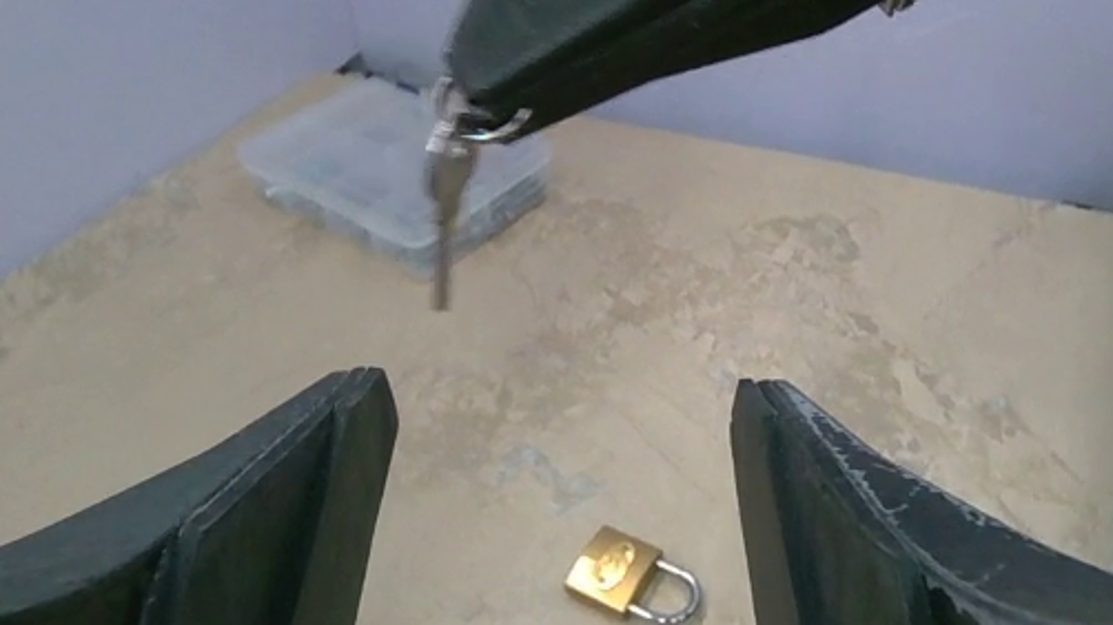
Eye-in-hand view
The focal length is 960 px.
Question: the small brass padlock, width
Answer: About 3 cm

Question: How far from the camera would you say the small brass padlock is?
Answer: About 43 cm

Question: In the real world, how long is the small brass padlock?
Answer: About 6 cm

